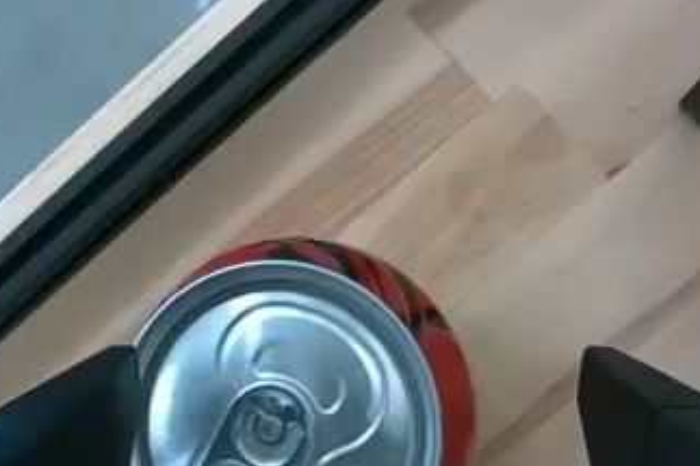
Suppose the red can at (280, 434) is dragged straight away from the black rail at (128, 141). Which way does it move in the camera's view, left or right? right
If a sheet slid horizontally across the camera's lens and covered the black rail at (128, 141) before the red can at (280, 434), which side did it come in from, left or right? left
